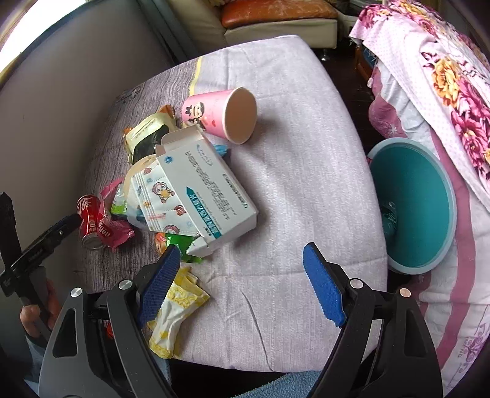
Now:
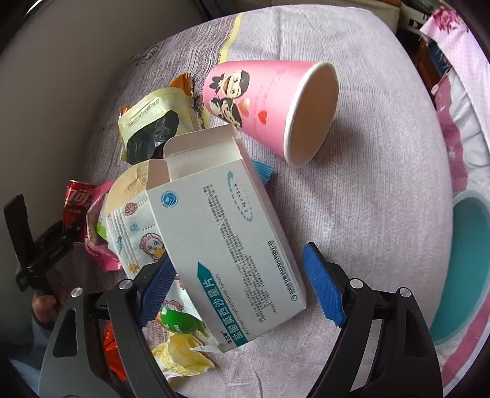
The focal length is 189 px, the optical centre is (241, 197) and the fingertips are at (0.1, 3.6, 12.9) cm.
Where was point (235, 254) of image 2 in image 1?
[205, 181]
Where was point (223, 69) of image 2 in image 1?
[190, 101]
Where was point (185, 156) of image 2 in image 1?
[173, 143]
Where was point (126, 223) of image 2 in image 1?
[144, 178]
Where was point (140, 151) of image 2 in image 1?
[142, 155]
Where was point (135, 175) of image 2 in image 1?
[147, 158]
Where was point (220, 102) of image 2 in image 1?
[193, 120]
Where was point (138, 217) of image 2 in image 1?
[152, 173]
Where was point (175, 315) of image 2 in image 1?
[173, 237]
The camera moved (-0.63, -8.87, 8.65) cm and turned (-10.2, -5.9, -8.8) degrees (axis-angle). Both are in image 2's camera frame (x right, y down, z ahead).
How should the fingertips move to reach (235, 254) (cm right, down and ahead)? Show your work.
Same point in image 1: (205, 181)
Lens distortion: small
Without the rotation = (205, 181) rotated by (10.2, 5.9, 8.8) degrees = (229, 143)
Shift in y = 143 - 254 = -111 px
Pixels from centre = 143 - 197 = -54 px
Depth = (focal length * move down - pixels from centre * move ahead) / shift = (189 * (-8.87) - (-54) * 8.65) / (-111) = (-1676.43 - (-467.1)) / (-111) = -1209.33 / (-111) = 10.9 cm
Right of the camera = (x - centre x) * depth / focal length = (235 - 241) * 10.9 / 189 = -0.3 cm
Down from the camera = (y - centre y) * depth / focal length = (254 - 197) * 10.9 / 189 = 3.3 cm
Offset = (right, down, depth) - fingertips = (-0.3, 3.3, 10.9) - (0.1, 3.6, 12.9) = (-0.4, -0.3, -2.0) cm
Would closing now pinch that exact spot? yes
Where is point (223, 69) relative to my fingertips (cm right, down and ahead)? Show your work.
Same point in image 1: (190, 101)
Lens distortion: too large to triangulate
Depth: about 11.2 cm
Right of the camera: about -1.4 cm
Down from the camera: about -9.2 cm
Offset = (right, down, depth) - fingertips = (-1.4, -9.2, 11.2) - (0.1, 3.6, 12.9) = (-1.5, -12.8, -1.7) cm
Would closing now pinch that exact spot? no
